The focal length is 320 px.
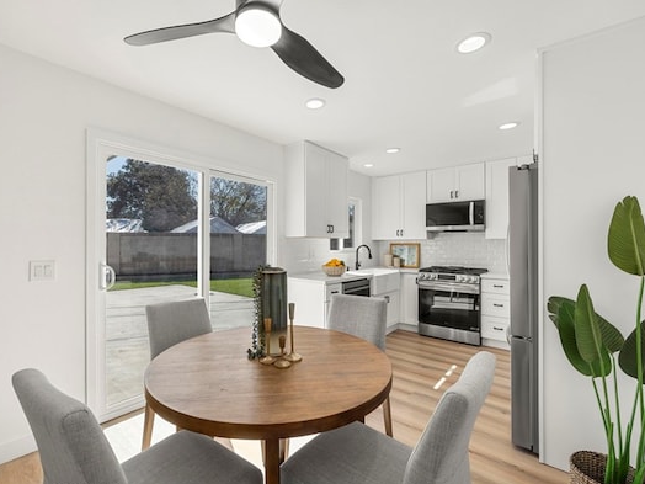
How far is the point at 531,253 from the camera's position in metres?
2.12

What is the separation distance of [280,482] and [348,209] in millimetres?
3883

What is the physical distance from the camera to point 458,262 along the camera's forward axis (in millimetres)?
5007

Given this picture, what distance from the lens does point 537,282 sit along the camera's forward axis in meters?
2.12

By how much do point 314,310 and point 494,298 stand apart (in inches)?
90.9

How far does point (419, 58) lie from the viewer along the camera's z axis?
2032mm

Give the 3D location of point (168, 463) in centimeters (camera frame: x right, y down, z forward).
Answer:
(-56, 79, 110)

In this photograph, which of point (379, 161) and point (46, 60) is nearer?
point (46, 60)

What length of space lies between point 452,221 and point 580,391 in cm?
297

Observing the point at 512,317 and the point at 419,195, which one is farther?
the point at 419,195

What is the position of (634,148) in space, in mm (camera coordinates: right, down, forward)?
(1614, -489, 1801)

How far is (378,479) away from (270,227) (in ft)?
9.35

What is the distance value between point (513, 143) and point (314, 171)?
2270 millimetres

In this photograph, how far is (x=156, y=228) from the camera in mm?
2580

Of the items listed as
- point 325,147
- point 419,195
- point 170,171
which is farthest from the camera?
point 419,195

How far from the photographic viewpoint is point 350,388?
3.90 feet

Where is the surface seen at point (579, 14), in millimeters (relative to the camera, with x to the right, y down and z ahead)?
(1286, -1152, 1721)

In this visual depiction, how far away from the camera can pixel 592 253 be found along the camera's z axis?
6.19 ft

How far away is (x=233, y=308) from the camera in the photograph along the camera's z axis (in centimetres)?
324

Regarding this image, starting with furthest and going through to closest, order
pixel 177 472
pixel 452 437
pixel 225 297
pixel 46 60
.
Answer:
pixel 225 297 > pixel 46 60 > pixel 177 472 > pixel 452 437

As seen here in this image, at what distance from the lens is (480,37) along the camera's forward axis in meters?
1.85

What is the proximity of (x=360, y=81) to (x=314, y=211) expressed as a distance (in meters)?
1.66
